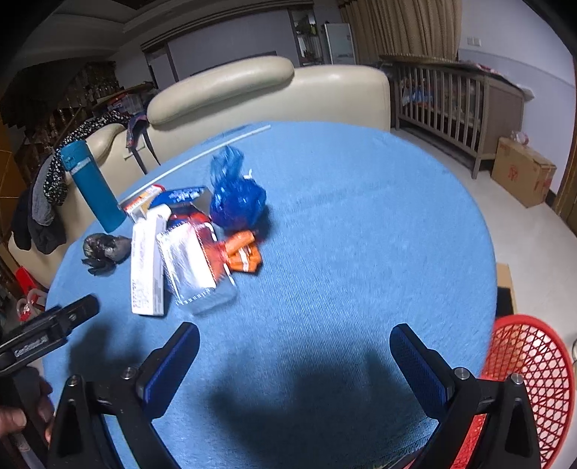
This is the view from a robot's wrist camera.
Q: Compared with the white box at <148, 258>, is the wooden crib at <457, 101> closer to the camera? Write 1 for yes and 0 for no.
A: 0
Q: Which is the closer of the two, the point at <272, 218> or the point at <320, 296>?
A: The point at <320, 296>
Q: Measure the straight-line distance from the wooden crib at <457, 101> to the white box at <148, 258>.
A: About 210.6 cm
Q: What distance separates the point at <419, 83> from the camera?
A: About 155.5 cm
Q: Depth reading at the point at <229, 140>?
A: About 64.9 cm
